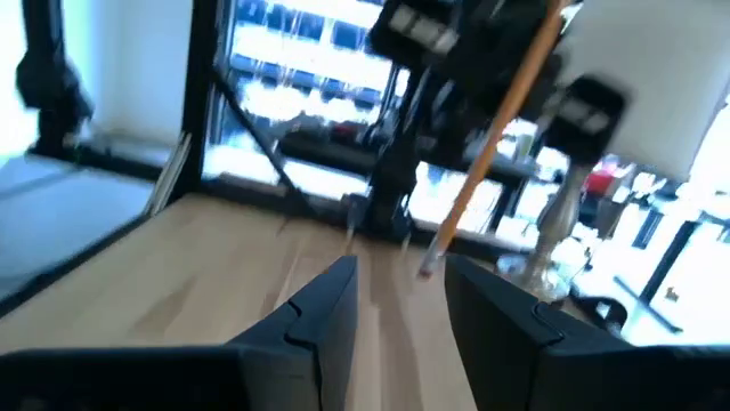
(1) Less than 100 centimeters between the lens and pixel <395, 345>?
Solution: Yes
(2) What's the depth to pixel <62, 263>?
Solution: The depth is 41.3 centimeters.
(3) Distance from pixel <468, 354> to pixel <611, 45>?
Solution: 53.8 centimeters or so.
